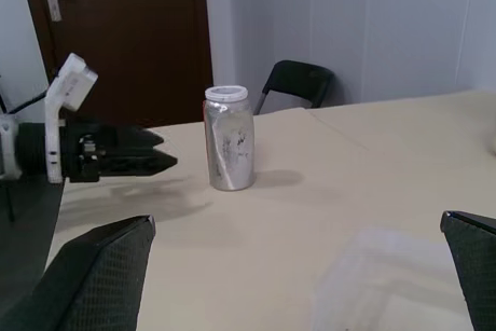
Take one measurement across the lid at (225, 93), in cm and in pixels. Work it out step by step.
Actual size ~ 4.5 cm
Opposite edges: (205, 93), (247, 93)
Apparent size = 247 - 205 = 42 px
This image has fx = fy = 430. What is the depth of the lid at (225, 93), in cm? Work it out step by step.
Distance = focal length * actual size / apparent size = 430 * 4.5 / 42 = 46.1 cm
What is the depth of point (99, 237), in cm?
7.9
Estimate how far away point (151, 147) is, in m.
0.42
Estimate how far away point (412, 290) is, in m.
0.33
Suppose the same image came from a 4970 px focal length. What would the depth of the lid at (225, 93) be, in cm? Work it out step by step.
Distance = focal length * actual size / apparent size = 4970 * 4.5 / 42 = 532.5 cm
